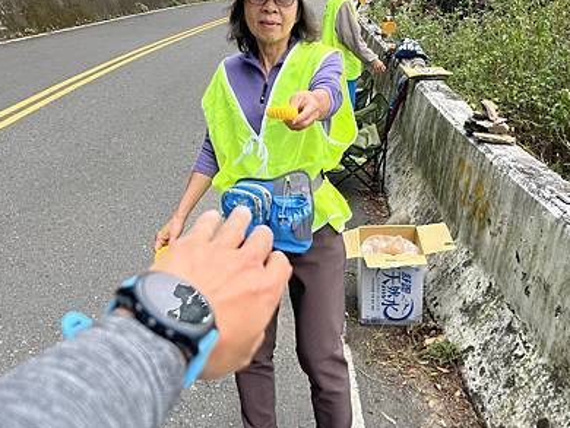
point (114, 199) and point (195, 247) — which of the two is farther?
point (114, 199)

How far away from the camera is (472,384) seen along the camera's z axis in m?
2.94

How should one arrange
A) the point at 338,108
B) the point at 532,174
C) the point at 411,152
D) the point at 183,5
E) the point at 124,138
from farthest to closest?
the point at 183,5 → the point at 124,138 → the point at 411,152 → the point at 532,174 → the point at 338,108

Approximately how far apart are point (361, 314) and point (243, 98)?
1761mm

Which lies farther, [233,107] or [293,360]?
[293,360]

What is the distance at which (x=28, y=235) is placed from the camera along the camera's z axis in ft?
14.6

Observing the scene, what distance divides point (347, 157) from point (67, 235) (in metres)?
2.32

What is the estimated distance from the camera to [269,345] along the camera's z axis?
2.50m

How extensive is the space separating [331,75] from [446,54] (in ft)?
16.6

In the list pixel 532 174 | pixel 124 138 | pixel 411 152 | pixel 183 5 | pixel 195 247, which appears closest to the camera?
pixel 195 247

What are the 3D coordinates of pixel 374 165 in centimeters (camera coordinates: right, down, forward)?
(80, -43, 564)

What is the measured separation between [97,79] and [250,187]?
8.02 metres

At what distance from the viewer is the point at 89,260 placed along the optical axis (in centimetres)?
414

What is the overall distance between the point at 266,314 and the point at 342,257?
4.94 ft

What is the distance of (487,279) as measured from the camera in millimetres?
3188

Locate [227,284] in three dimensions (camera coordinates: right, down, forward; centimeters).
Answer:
(-9, 10, 94)

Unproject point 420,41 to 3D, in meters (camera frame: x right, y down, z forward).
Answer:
(1.76, -2.25, 8.20)

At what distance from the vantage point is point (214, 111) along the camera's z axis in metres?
2.34

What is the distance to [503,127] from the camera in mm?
3526

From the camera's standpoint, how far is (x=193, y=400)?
9.75 feet

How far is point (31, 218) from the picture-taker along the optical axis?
472 centimetres

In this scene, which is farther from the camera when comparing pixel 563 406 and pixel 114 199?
pixel 114 199

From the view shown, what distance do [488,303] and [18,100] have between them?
6.80 meters
